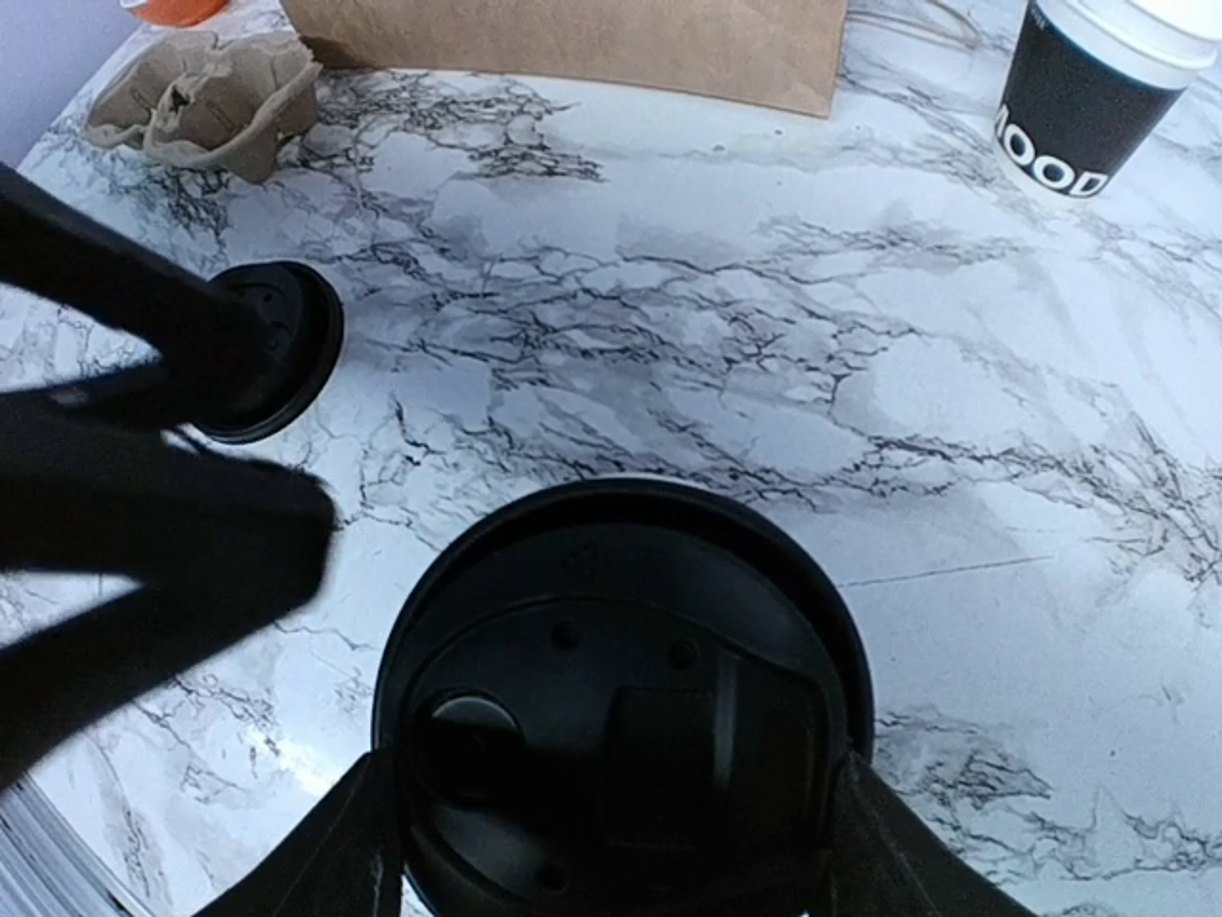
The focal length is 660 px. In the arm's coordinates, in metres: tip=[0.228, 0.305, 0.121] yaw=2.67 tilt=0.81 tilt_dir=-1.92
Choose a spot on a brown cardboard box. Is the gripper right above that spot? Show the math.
Brown cardboard box: at (766, 52)
Where the gripper would land: (602, 786)
Error right in the image ~ 0.072 m
Error up in the image ~ 0.277 m
Image right, in the arm's axes = (cos(yaw), sin(yaw)) = (cos(2.67), sin(2.67)) = (-0.891, 0.454)
Image up, in the arm's axes = (-sin(yaw), cos(yaw)) = (-0.454, -0.891)
Move = error right * image right + error up * image up = 0.072 * (-0.891, 0.454) + 0.277 * (-0.454, -0.891) = (-0.190, -0.214) m
New position = tip + move = (0.228, 0.305) + (-0.190, -0.214) = (0.038, 0.091) m
Length of the move = sqrt((-0.190)**2 + (-0.214)**2) = 0.286 m
Lined up (within 0.02 m)? 0.286 >= 0.02, so no
